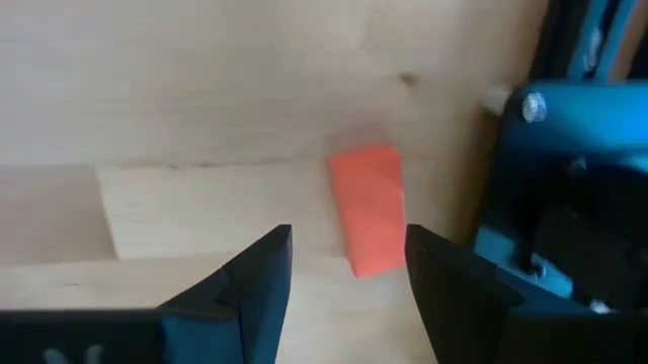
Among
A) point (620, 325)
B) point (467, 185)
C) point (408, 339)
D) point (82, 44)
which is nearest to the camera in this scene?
point (620, 325)

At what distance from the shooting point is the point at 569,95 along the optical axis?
128 mm

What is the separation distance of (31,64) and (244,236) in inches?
4.17

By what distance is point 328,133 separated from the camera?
14.3 centimetres

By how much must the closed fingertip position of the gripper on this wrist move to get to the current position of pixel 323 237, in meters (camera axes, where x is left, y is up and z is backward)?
(0.011, -0.009, -0.055)

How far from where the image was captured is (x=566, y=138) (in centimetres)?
13.5

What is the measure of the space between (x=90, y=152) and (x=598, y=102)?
207 millimetres

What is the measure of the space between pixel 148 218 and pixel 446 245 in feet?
0.42

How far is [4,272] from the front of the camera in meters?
0.15

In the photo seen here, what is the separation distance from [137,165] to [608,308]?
193 millimetres

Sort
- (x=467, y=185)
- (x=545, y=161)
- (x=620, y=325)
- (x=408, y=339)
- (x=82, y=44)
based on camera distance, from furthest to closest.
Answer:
(x=408, y=339) → (x=467, y=185) → (x=545, y=161) → (x=82, y=44) → (x=620, y=325)

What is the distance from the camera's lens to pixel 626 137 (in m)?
0.13

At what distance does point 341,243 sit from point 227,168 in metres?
0.07

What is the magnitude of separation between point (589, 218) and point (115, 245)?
203 millimetres

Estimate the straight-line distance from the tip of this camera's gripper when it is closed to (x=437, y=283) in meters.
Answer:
0.03

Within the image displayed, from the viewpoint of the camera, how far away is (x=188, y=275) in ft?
0.54

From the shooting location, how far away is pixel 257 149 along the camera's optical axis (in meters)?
0.14

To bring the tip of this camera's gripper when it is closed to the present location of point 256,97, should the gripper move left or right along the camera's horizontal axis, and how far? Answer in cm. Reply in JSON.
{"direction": "left", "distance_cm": 3.8}

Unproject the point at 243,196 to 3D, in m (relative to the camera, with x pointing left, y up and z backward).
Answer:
(0.037, -0.007, -0.151)

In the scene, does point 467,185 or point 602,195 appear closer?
point 602,195

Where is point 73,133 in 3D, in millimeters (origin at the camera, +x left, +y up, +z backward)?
(101, 19, -130)

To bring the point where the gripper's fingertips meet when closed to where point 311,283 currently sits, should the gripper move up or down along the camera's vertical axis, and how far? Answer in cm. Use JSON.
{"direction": "down", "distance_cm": 3.7}

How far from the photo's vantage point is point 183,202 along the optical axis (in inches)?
5.84

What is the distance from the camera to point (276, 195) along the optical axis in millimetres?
152

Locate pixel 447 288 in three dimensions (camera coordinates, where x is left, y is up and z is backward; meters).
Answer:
(-0.031, -0.027, -0.082)

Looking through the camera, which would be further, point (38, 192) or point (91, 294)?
point (91, 294)
